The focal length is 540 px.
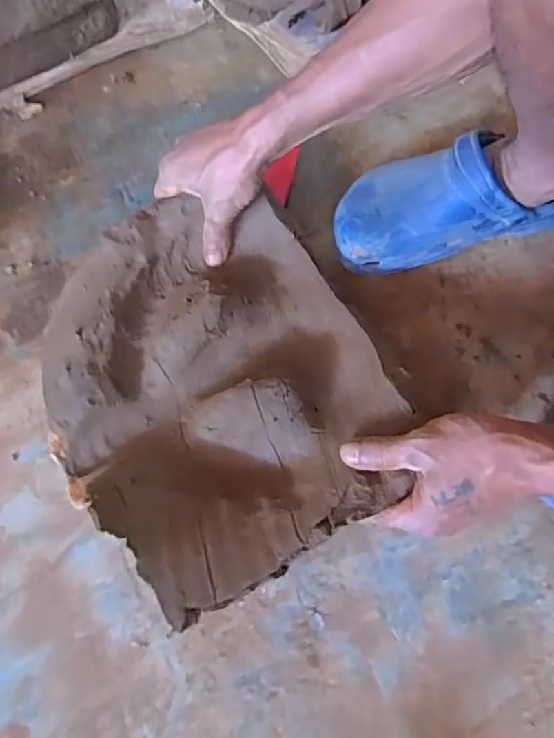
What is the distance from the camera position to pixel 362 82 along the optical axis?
0.337 meters

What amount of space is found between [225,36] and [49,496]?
0.559 metres

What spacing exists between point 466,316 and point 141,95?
454 mm

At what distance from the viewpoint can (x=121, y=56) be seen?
0.622m

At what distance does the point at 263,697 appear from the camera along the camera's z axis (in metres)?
0.430

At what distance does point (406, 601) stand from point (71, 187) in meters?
0.513

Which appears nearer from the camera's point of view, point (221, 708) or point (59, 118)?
point (221, 708)

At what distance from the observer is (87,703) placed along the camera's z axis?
0.440 m

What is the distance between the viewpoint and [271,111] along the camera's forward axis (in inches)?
14.23

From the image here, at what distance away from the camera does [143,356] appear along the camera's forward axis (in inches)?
18.41

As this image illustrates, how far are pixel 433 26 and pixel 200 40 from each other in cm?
43.5

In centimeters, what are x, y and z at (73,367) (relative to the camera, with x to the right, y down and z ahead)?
(-16.3, -0.6, 44.9)

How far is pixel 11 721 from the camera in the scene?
0.440 meters

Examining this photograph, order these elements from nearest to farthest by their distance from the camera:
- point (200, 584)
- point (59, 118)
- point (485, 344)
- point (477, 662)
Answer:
point (200, 584), point (477, 662), point (485, 344), point (59, 118)

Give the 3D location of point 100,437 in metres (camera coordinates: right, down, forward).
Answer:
(-0.141, 0.050, 0.456)

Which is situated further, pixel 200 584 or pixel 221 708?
pixel 221 708

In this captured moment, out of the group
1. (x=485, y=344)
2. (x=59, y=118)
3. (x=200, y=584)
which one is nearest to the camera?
(x=200, y=584)

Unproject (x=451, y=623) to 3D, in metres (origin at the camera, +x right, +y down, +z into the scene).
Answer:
(0.132, 0.184, 0.435)

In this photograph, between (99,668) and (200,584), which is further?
(99,668)

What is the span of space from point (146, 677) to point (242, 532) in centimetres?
13.6

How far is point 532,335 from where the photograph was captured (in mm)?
493

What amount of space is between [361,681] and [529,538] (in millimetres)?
166

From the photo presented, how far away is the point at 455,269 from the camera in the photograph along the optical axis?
1.697 feet
